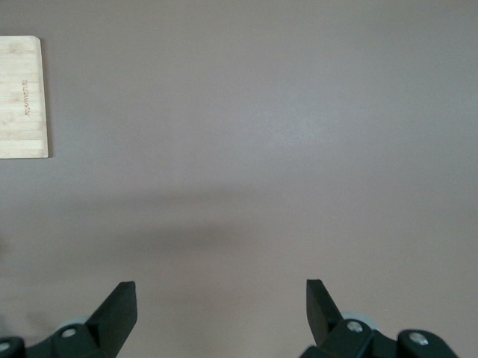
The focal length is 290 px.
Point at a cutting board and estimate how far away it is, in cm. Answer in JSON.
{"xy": [22, 92], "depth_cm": 57.1}
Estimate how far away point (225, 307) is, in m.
0.616
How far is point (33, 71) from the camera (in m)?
0.567
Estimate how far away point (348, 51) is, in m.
0.564
